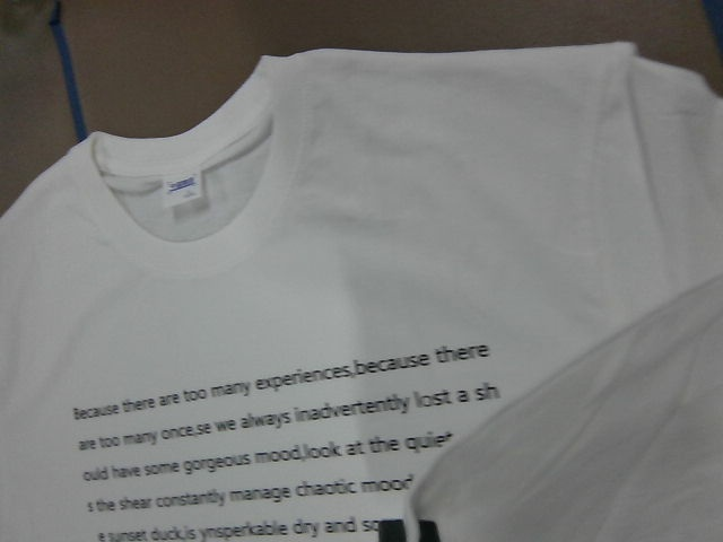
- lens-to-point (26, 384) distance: 0.407 m
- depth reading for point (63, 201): 0.392 m
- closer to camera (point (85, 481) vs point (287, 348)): Point (287, 348)
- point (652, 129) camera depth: 0.253 m
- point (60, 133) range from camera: 0.395 m
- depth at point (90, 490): 0.383 m
